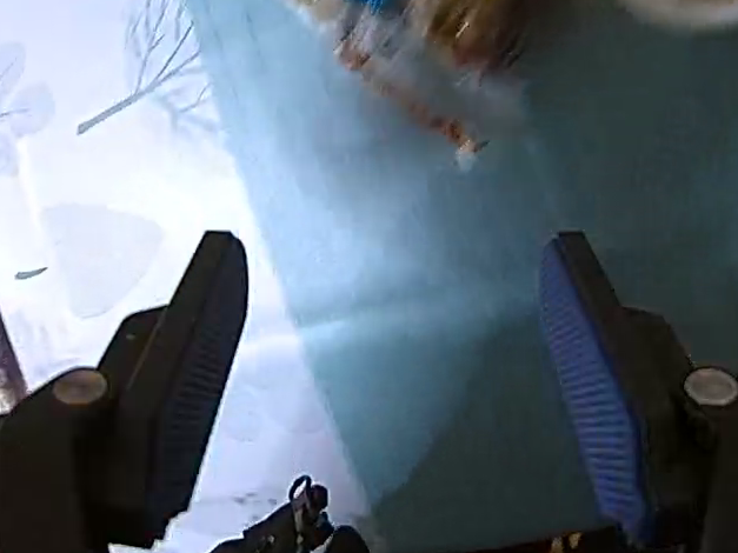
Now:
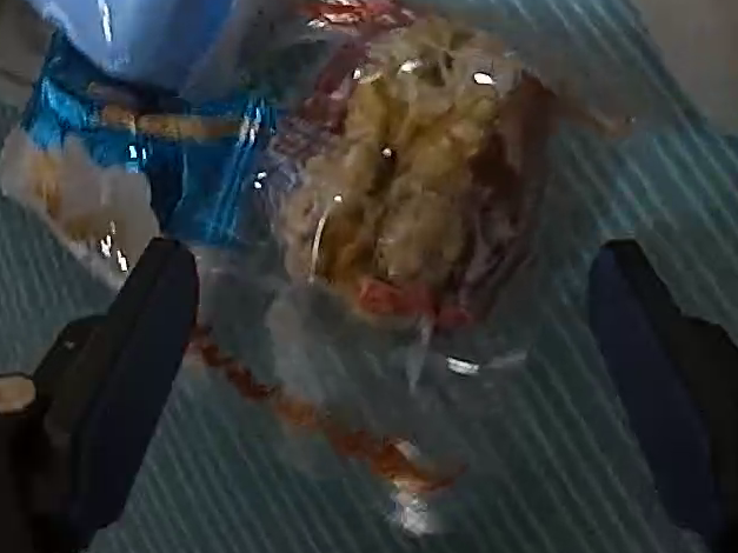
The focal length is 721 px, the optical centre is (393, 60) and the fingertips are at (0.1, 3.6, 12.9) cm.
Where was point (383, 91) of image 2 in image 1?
out of view
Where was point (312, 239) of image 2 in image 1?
[427, 16]
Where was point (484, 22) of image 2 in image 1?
out of view
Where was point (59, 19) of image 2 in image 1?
out of view
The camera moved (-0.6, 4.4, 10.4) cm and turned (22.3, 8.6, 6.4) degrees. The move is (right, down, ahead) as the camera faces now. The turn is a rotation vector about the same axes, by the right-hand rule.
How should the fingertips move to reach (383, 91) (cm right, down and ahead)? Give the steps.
Match in image 1: out of view, so can't triangulate
Depth by eye ≈ 11.8 cm
Right of the camera = (x - centre x) · depth / focal length = (383 - 393) · 11.8 / 721 = -0.2 cm
Down from the camera = (y - centre y) · depth / focal length = (91 - 60) · 11.8 / 721 = 0.5 cm
Offset = (right, down, depth) - fingertips = (-0.2, 0.5, 11.8) - (0.1, 3.6, 12.9) = (-0.3, -3.1, -1.1) cm
Between the fingers? no
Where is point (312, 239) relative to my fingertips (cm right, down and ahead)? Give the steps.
Match in image 1: (427, 16)
Lens distortion: too large to triangulate
Depth by eye ≈ 11.4 cm
Right of the camera = (x - centre x) · depth / focal length = (312 - 393) · 11.4 / 721 = -1.3 cm
Down from the camera = (y - centre y) · depth / focal length = (239 - 60) · 11.4 / 721 = 2.8 cm
Offset = (right, down, depth) - fingertips = (-1.3, 2.8, 11.4) - (0.1, 3.6, 12.9) = (-1.4, -0.8, -1.5) cm
Between the fingers? maybe
